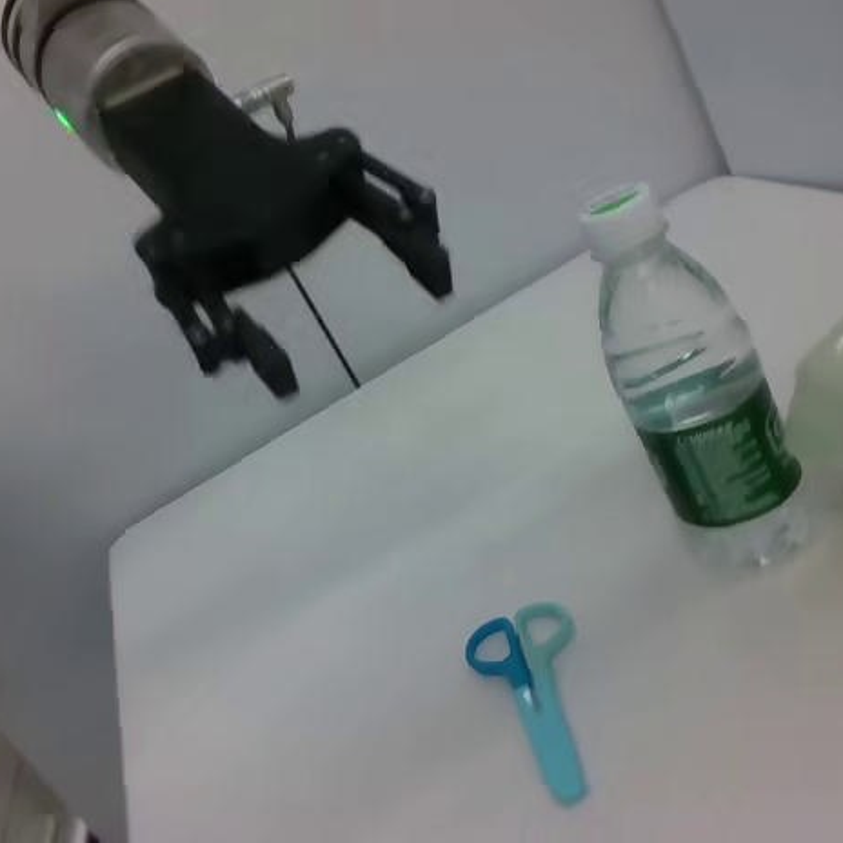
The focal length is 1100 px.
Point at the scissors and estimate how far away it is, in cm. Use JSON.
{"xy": [525, 669], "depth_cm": 49.6}
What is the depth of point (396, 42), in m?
0.826
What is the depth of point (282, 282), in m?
0.871
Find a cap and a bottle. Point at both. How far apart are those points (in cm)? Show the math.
Cap: pixel (624, 217), depth ≈ 43.1 cm
Bottle: pixel (684, 366), depth ≈ 45.0 cm
Offset in the image plane ≈ 6.4 cm
Depth offset = 45.0 - 43.1 = 1.9 cm
Total distance = √(offset in the image plane² + depth offset²) = √(6.4² + 1.9²) = 6.7 cm
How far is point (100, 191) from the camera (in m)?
0.804
